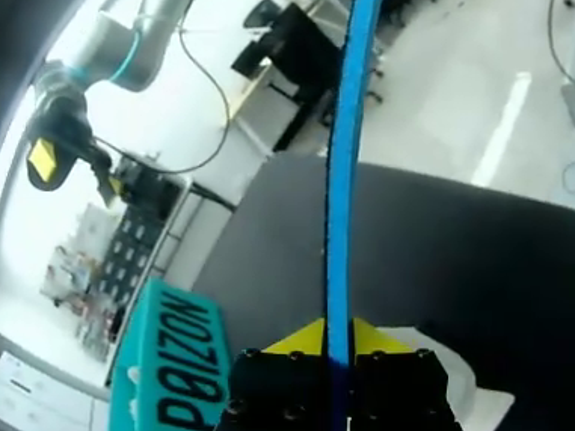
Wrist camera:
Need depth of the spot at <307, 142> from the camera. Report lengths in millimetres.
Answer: 2806 mm
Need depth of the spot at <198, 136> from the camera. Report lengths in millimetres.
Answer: 2834 mm
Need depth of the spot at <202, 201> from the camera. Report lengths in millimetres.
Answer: 3013 mm
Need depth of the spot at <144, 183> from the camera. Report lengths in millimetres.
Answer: 2437 mm
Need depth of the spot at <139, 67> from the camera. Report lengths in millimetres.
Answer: 473 mm
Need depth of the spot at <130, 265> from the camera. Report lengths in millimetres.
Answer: 2545 mm
